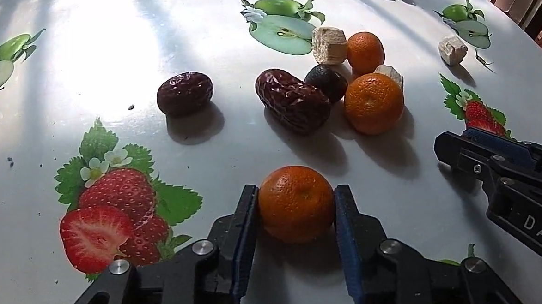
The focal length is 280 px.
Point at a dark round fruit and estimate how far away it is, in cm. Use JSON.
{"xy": [319, 77], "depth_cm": 16.1}
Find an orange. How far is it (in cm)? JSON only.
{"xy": [294, 198], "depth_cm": 10.3}
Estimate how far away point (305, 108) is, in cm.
14.1
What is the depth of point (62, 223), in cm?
9.3
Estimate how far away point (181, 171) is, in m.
0.128
